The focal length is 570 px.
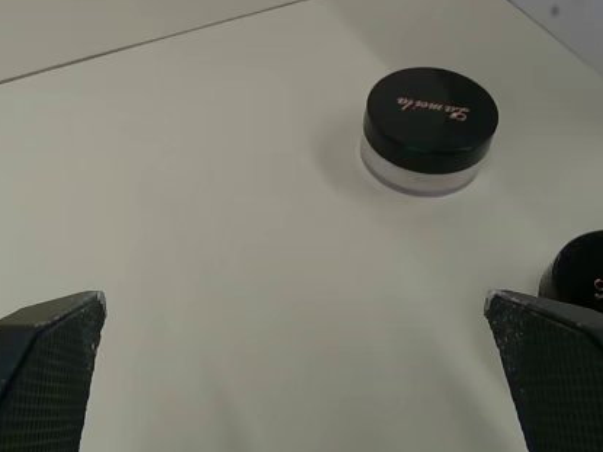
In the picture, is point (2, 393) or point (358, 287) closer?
point (2, 393)

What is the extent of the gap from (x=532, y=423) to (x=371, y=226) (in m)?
0.149

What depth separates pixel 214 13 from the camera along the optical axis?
33.4cm

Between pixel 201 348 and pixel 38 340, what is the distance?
0.438 ft

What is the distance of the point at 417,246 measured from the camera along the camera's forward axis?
23.1cm

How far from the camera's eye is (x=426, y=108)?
0.796 feet

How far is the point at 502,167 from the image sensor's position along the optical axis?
25.7 cm

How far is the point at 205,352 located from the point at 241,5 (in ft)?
0.734

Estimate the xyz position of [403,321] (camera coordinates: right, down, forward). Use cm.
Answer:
(3.6, 3.4, 20.8)

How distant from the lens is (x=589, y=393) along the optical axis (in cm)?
7.8

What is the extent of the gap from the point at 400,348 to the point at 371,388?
20mm

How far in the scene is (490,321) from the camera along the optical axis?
4.20 inches

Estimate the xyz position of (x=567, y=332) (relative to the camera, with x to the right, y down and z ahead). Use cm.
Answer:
(3.7, 1.5, 8.3)

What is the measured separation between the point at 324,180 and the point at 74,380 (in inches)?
7.13

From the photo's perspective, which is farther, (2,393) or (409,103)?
(409,103)

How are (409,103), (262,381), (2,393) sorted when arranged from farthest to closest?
(409,103), (262,381), (2,393)

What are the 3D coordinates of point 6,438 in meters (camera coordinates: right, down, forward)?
(-0.033, 0.023, 0.059)

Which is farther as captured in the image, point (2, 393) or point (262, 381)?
point (262, 381)

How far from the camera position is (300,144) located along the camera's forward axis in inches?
10.46

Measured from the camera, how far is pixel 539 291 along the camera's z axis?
209 mm

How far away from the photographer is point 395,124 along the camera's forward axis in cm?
23.7

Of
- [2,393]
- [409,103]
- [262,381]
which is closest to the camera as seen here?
[2,393]
